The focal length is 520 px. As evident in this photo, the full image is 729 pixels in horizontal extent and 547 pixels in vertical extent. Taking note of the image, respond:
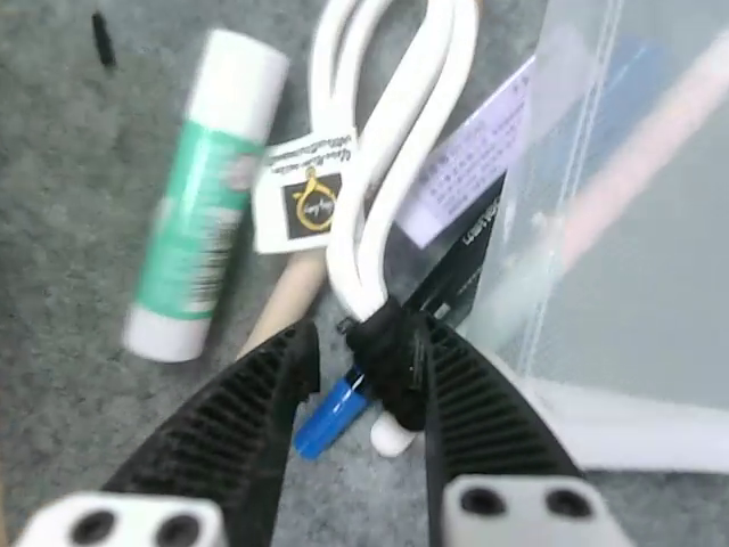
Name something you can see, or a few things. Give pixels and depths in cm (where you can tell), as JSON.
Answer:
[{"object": "wooden pencil", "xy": [286, 301], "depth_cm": 13.6}, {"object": "coiled white cable", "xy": [387, 137]}, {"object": "blue pen", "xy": [332, 416], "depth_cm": 14.1}]

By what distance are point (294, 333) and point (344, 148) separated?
4.5 centimetres

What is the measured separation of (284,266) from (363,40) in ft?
0.201

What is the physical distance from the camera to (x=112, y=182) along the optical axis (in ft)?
0.465

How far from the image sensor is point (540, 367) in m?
0.142

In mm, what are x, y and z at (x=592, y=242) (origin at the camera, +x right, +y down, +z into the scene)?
(62, -7, 137)

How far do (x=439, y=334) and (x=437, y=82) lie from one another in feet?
0.195

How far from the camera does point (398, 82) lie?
123 mm

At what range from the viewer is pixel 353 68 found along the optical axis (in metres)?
0.121

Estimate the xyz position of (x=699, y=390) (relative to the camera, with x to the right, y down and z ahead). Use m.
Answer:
(0.094, 0.034, 0.142)

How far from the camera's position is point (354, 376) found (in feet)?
0.456

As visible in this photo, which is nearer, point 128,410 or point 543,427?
point 543,427

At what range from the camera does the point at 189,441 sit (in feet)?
0.296

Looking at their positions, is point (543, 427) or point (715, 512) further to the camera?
point (715, 512)

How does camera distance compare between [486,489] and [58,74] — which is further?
[58,74]

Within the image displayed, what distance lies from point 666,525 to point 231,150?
0.158 meters

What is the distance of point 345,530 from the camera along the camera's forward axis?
0.153 meters

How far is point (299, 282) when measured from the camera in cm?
13.5
